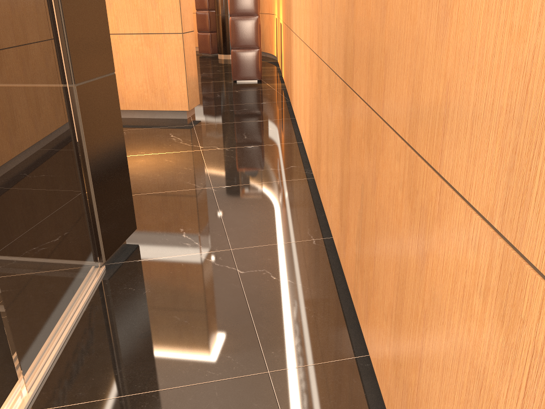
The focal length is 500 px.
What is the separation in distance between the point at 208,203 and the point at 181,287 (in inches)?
41.3

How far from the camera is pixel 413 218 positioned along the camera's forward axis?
1.19 meters

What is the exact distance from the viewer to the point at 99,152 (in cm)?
243

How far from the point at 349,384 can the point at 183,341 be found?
2.23 feet

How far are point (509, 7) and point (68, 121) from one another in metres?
1.92

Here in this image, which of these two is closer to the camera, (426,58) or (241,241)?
(426,58)

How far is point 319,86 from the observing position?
300cm

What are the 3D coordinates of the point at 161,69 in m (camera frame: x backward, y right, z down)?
(-5.53, -1.22, -1.49)

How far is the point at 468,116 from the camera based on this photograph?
0.86 meters

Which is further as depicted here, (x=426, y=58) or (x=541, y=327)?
(x=426, y=58)

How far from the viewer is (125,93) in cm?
570

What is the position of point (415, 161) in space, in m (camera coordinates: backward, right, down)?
(-1.16, 0.33, -0.10)

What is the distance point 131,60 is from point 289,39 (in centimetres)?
183

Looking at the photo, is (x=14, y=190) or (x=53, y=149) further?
(x=53, y=149)

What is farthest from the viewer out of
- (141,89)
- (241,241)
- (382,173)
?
(141,89)

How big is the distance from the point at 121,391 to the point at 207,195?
189cm

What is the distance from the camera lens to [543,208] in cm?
63

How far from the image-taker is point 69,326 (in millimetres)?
2092

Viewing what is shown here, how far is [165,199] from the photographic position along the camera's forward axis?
11.3 feet

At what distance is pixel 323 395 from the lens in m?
1.73

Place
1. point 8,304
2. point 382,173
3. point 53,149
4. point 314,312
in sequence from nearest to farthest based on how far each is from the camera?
point 382,173, point 8,304, point 53,149, point 314,312

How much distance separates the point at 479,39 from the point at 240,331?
156 centimetres

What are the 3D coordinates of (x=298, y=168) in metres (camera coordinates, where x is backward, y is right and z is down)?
(-4.01, 0.21, -0.29)
